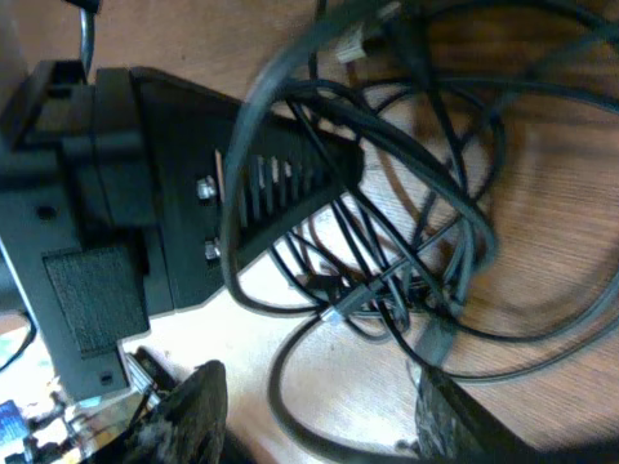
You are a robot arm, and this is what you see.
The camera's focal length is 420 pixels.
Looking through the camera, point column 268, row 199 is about 14.3 centimeters away.
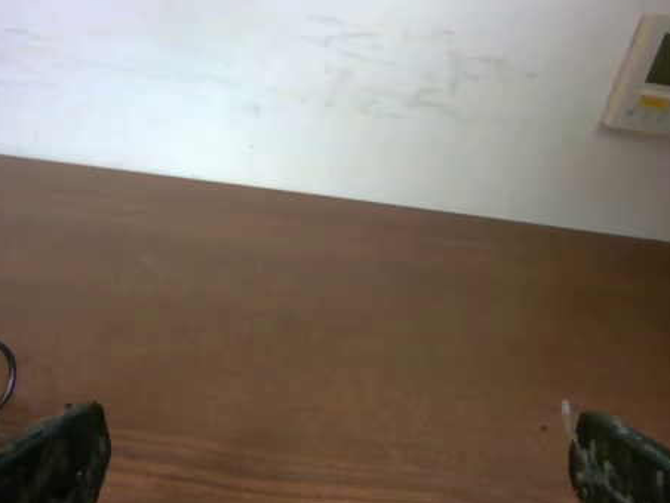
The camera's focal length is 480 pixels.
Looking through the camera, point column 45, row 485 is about 7.5 centimeters away.
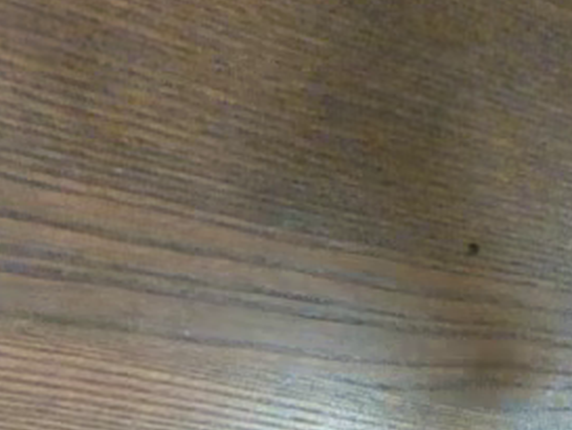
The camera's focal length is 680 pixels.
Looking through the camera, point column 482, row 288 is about 16.6 centimeters away.
